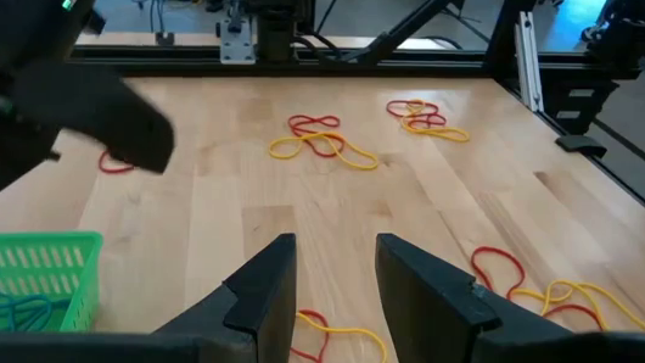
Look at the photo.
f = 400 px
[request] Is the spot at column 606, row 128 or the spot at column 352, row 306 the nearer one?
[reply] the spot at column 352, row 306
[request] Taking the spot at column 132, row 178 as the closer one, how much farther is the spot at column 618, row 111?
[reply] around 85 inches
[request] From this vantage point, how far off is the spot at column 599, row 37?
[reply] around 29 inches
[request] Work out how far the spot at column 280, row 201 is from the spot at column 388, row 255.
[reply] around 11 inches
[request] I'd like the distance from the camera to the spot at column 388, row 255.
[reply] around 4 inches
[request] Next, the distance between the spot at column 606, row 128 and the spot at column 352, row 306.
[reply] around 101 inches
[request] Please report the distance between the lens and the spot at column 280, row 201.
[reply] around 15 inches
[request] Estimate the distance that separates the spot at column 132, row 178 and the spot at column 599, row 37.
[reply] around 32 inches
